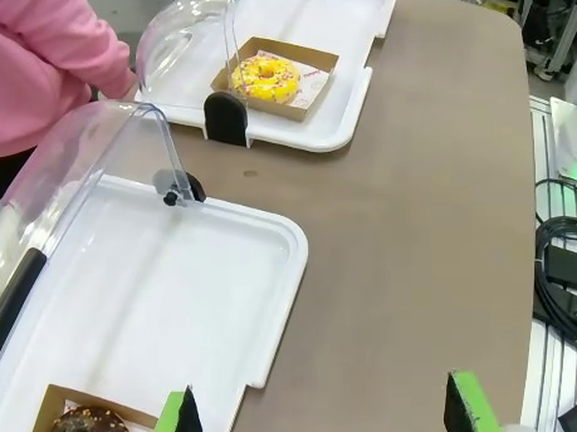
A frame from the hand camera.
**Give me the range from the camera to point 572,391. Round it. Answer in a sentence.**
Along the camera's viewing axis, point 572,391 is 53cm out.

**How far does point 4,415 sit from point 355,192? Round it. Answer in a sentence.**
Measured in 3D, the distance from point 355,192 to point 4,415 is 47cm.

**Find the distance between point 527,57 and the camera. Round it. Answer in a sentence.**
The distance between the lens and point 527,57 is 211cm.

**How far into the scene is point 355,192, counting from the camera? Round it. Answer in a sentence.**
In camera coordinates, point 355,192 has a depth of 53cm.

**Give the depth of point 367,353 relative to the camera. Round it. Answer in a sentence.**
From the viewpoint of this photo, point 367,353 is 42cm away.

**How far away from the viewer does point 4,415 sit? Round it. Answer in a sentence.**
From the lens, point 4,415 is about 37cm away.

